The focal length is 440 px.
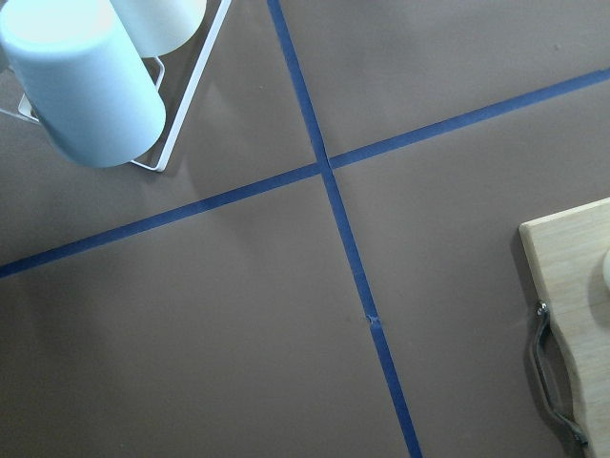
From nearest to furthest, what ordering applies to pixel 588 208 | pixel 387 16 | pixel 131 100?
pixel 131 100, pixel 588 208, pixel 387 16

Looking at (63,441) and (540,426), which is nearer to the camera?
(540,426)

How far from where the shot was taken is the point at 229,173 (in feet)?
1.22

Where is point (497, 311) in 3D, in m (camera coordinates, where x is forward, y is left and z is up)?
(0.358, -0.154, -0.064)

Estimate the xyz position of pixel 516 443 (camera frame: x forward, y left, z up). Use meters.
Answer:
(0.355, -0.169, -0.170)

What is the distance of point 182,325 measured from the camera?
0.37 m

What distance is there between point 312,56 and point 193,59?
10.0 cm

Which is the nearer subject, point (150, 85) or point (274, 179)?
point (150, 85)

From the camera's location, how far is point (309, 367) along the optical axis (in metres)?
0.37

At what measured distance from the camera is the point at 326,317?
366 millimetres

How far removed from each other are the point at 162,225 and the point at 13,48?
0.18 metres

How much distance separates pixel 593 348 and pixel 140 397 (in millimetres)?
365

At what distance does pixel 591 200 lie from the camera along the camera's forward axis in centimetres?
35.3

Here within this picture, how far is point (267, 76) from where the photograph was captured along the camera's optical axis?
37.1 centimetres

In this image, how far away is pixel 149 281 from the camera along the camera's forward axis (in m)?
0.38

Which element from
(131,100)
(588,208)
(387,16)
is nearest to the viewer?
(131,100)

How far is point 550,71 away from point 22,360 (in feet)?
1.65

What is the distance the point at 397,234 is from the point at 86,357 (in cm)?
28.3

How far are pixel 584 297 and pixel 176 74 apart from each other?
0.37 meters

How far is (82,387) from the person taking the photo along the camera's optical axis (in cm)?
37.8

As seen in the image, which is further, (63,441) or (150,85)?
(63,441)

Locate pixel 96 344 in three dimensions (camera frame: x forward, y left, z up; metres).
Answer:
(0.377, 0.178, -0.096)

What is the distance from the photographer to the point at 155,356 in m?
0.37
